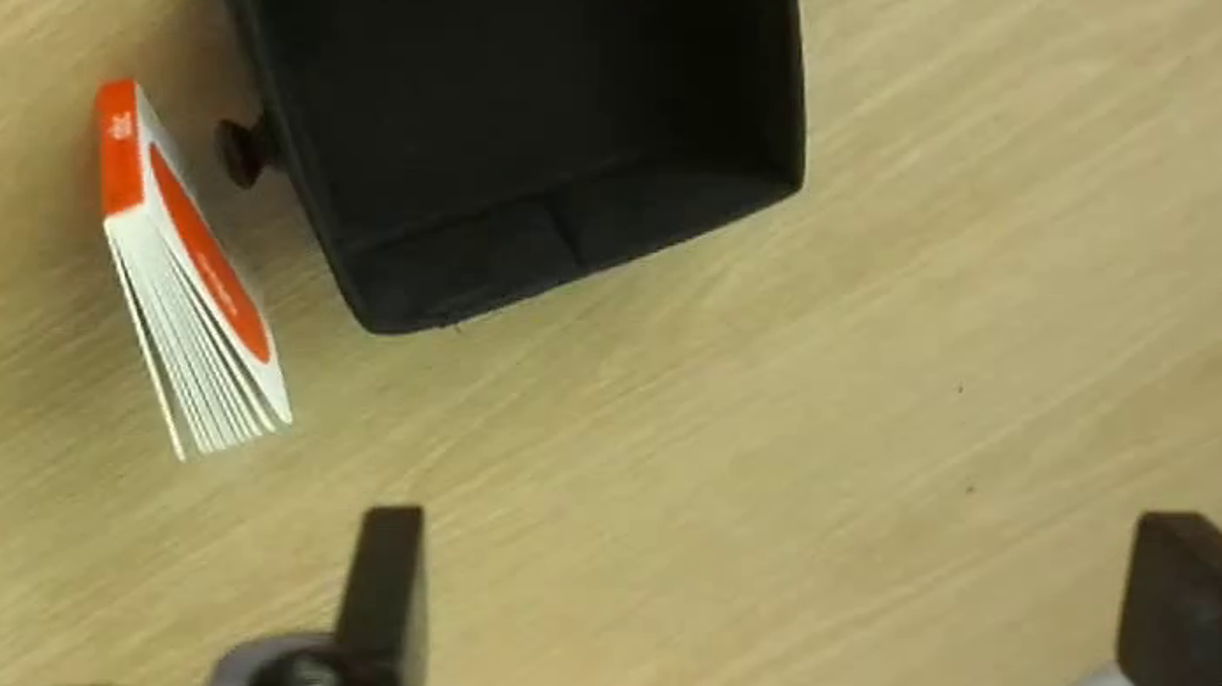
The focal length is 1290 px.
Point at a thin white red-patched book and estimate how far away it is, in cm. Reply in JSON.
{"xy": [197, 316], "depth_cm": 37.5}
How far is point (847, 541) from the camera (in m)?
0.646
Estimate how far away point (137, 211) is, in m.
0.352
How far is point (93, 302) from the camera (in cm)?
46.7
